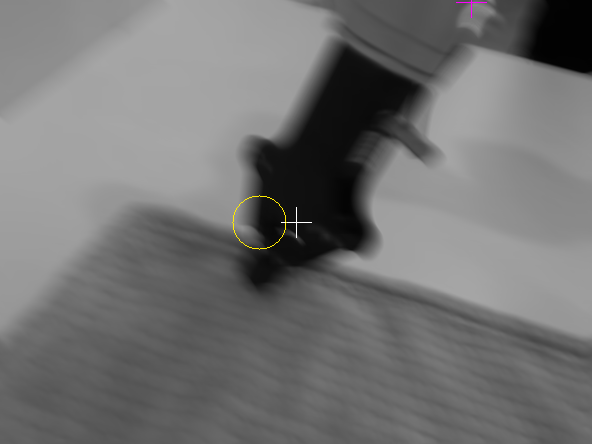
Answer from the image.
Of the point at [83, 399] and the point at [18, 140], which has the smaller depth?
The point at [83, 399].

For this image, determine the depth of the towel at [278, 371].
28.8 cm.

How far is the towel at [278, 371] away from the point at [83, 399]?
9.4 cm.

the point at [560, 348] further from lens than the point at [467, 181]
No.

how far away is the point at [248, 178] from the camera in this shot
41.5 cm.

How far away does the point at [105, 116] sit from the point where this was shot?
45.2 cm.

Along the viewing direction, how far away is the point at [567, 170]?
47.6 cm.

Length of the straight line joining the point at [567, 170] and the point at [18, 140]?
43.5 cm.

